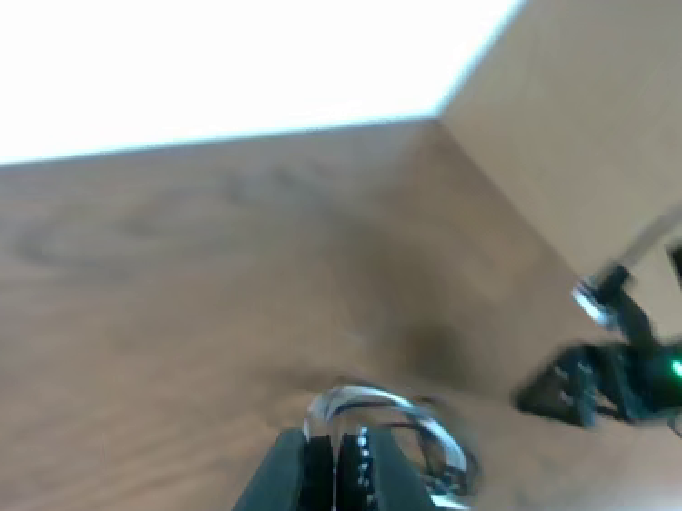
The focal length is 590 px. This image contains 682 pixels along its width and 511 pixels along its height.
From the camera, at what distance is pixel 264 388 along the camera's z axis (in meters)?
0.548

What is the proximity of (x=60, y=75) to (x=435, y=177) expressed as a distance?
2.032ft

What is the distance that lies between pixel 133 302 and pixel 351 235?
0.314 metres

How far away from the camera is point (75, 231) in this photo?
545mm

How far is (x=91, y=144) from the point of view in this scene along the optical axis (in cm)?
61.2

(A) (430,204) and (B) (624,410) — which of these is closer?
(B) (624,410)

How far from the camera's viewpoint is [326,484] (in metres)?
0.083

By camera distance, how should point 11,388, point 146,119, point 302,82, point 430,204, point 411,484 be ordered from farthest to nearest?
1. point 430,204
2. point 302,82
3. point 146,119
4. point 11,388
5. point 411,484

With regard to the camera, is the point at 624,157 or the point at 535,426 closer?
the point at 535,426

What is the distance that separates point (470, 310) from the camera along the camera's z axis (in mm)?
798

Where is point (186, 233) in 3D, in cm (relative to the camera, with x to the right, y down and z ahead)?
(-16.1, -2.3, 61.6)

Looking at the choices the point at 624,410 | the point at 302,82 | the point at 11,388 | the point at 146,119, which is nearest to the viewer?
the point at 11,388

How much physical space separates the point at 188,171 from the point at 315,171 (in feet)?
0.638

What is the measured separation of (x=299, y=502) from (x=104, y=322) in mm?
473

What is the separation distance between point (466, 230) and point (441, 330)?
24.6 cm

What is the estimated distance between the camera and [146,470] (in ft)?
1.465

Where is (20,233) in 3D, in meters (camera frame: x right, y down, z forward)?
(-0.281, -0.019, 0.514)

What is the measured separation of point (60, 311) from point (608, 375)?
0.452m

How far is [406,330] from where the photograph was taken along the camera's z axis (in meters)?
0.703

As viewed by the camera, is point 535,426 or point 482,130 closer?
point 535,426

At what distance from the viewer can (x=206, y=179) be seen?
2.245 ft

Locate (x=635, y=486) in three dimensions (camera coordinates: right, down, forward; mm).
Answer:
(373, 293, 748)

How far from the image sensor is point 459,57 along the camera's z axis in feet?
3.285
